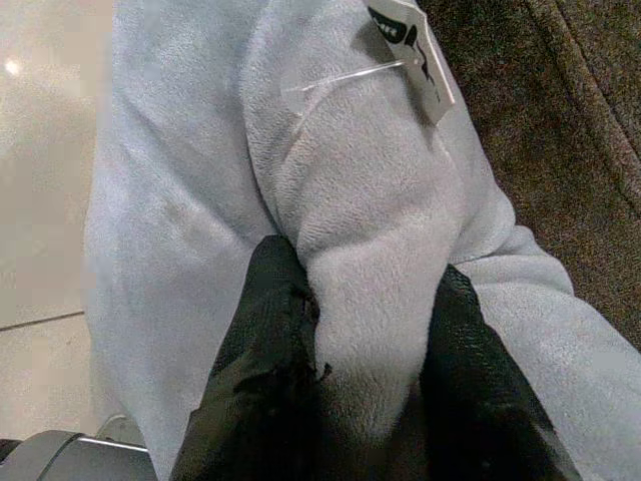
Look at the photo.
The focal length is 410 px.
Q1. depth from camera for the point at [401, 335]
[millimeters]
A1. 61 millimeters

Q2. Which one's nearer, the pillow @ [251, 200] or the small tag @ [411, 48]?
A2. the small tag

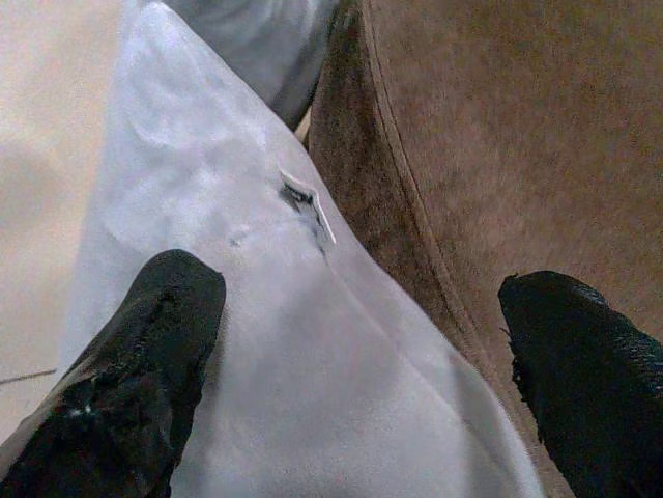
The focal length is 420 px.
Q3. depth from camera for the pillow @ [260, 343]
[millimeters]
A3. 108 millimeters

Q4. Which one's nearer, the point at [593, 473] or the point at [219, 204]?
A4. the point at [593, 473]

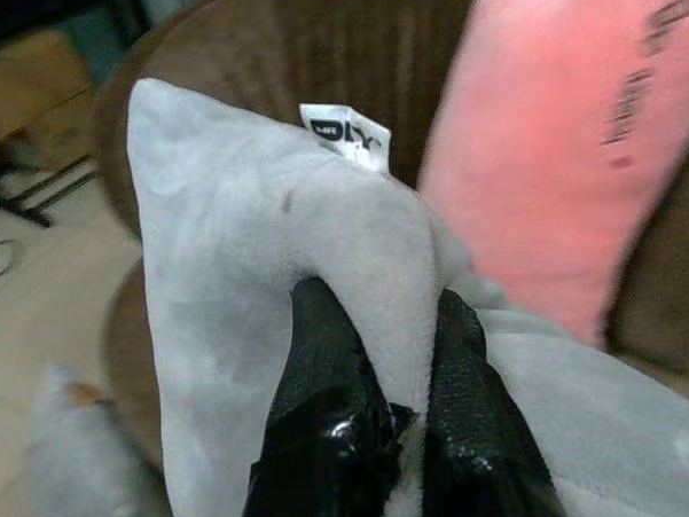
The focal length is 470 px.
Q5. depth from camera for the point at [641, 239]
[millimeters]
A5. 442 millimeters

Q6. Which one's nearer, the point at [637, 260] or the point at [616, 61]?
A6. the point at [616, 61]

